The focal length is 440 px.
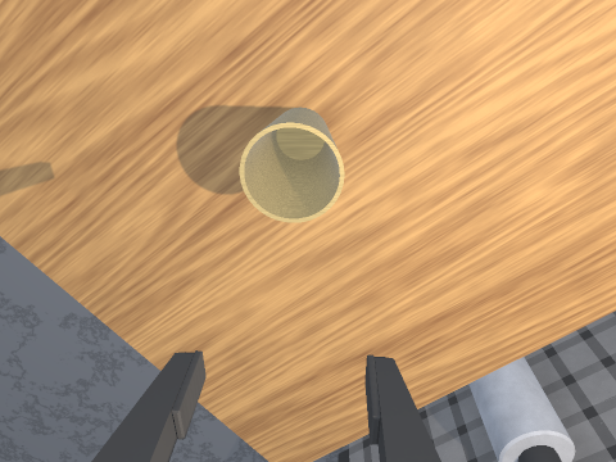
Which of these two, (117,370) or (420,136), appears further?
(117,370)

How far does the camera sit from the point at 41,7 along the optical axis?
0.35 m

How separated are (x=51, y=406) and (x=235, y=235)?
1.64 metres

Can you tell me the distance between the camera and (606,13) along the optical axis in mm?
328

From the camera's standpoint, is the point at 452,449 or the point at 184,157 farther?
the point at 452,449

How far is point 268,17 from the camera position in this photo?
1.119 ft

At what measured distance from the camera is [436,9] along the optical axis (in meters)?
0.33

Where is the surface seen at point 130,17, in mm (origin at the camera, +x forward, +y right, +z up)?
(346, -136, 165)

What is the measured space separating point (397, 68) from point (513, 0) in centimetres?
9.8

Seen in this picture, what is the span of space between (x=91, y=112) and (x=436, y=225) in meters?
0.32

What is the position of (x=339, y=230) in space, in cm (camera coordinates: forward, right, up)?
(41.9, 3.0, 0.1)

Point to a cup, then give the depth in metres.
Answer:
[293,167], 0.371 metres

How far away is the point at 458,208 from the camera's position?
40.4 centimetres

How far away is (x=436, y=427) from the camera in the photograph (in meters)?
0.69

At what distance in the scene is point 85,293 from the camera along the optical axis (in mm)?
462

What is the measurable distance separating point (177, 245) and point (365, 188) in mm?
189

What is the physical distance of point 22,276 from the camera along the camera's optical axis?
1415 mm
